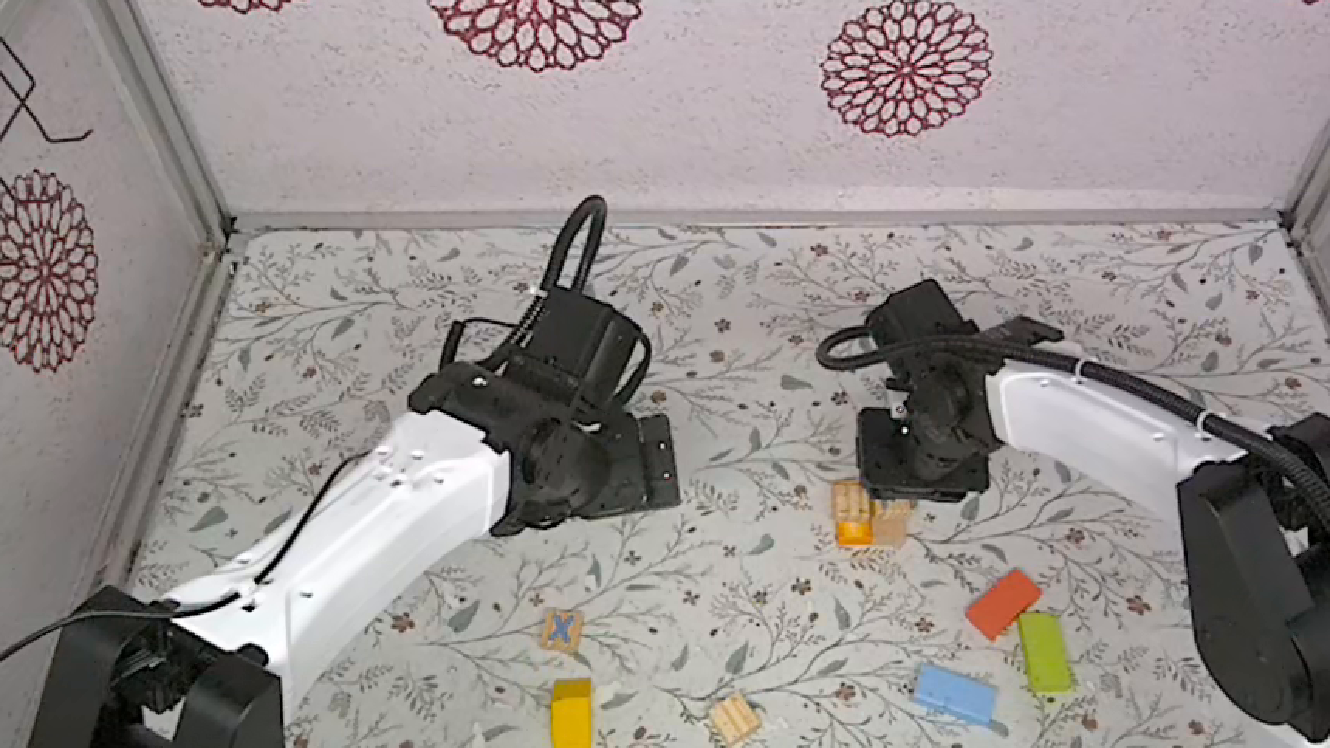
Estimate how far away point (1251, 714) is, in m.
0.566
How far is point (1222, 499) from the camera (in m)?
0.538
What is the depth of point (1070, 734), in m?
0.890
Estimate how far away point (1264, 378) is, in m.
1.107
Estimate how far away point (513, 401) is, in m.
0.628
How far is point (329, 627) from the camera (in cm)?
50.5
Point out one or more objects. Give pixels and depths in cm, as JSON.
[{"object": "yellow wood block", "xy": [572, 705], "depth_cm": 88.4}, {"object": "blue wood block", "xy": [939, 689], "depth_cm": 90.2}]
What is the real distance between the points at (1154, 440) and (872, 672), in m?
0.398
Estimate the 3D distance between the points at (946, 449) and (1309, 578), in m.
0.311
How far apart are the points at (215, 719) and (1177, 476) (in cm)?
44.9
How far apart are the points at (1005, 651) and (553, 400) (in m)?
0.492
